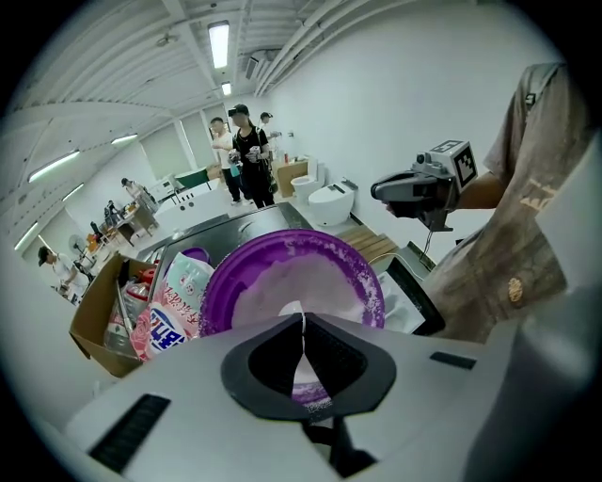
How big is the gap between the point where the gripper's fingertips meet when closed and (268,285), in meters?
0.082

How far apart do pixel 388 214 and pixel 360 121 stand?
1134mm

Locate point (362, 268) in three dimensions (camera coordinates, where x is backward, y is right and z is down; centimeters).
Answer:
(-13.2, 6.2, 2.5)

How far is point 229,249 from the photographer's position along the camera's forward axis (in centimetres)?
39.4

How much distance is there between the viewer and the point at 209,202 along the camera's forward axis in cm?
235.1

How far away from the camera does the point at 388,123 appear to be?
1.006 metres

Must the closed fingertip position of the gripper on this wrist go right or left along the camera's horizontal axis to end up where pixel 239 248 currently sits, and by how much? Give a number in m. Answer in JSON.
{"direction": "left", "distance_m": 0.078}

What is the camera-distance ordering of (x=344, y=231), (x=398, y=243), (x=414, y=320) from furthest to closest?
(x=344, y=231) > (x=398, y=243) > (x=414, y=320)

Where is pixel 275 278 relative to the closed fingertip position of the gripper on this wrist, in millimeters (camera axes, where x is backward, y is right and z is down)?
(-70, -40, -8)

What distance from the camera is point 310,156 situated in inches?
97.66

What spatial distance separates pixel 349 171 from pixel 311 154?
1.123m

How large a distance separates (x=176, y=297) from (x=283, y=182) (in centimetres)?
271.2

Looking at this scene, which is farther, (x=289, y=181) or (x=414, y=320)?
(x=289, y=181)

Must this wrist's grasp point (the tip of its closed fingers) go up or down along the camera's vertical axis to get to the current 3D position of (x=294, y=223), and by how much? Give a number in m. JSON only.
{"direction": "up", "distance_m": 0.115}

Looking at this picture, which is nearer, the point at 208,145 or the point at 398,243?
the point at 398,243

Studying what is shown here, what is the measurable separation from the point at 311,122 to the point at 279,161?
99.0 centimetres

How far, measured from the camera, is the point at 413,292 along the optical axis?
0.279 metres

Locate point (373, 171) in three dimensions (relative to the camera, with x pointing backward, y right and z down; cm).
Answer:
(-143.2, 85.1, -82.4)

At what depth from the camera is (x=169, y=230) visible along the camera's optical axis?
228.4 centimetres

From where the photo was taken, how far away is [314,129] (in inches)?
83.27

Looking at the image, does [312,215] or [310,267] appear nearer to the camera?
[310,267]

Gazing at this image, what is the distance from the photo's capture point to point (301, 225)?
1.422 ft

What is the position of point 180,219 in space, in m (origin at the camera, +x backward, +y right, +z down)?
(-2.282, -2.352, -0.457)

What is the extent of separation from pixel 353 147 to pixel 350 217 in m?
1.008

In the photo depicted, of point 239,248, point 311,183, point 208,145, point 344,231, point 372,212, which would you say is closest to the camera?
point 239,248

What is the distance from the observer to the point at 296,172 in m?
2.543

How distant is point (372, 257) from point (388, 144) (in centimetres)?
117.4
